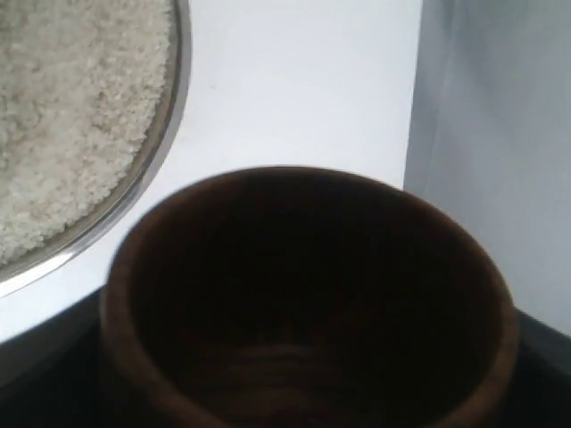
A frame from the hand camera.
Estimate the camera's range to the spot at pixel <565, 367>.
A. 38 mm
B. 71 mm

B

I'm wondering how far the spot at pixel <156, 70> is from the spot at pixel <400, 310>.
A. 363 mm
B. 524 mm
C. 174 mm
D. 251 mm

C

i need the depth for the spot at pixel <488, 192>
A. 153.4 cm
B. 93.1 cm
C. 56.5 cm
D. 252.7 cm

C

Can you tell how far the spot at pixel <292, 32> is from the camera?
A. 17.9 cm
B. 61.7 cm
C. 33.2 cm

C

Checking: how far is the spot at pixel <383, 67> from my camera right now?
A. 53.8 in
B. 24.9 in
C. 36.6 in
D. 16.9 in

D

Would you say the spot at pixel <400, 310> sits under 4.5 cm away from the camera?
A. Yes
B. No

B

